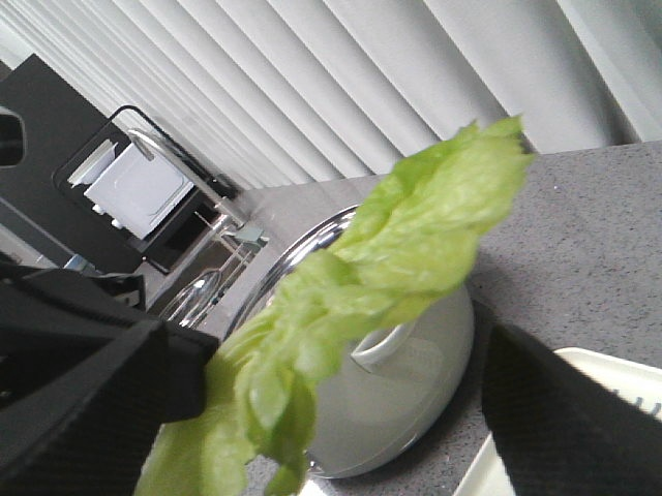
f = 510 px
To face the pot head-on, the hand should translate two inches right and seven inches down.
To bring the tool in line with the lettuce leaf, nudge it right.
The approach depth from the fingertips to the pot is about nine inches.
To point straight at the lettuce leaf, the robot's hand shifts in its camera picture up.
